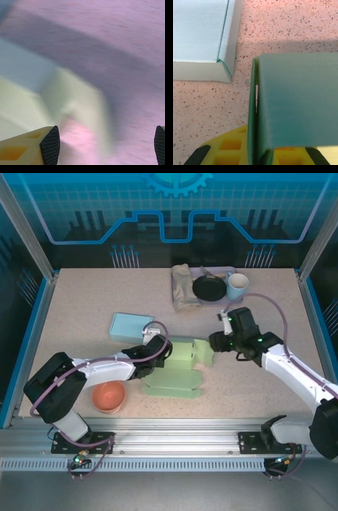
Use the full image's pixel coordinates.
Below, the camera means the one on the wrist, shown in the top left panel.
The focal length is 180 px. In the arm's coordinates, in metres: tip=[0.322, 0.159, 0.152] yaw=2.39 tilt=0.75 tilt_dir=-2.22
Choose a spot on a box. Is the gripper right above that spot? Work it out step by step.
Box: pixel (11, 75)
Where the gripper would land: (117, 126)
Error right in the image ≈ -0.080 m
Error up in the image ≈ 0.043 m
Image right, in the arm's axes = (cos(yaw), sin(yaw)) = (cos(2.39), sin(2.39)) = (-0.731, 0.683)
Image up, in the arm's axes = (-sin(yaw), cos(yaw)) = (-0.683, -0.731)
Move = error right × image right + error up × image up = -0.080 × (-0.731, 0.683) + 0.043 × (-0.683, -0.731) = (0.029, -0.086) m
Goal = tip + move = (0.322, 0.159) + (0.029, -0.086) = (0.351, 0.073) m
Distance to move = √(0.029² + (-0.086)²) = 0.091 m
Lined up (within 0.02 m)? 0.091 ≥ 0.02, so no
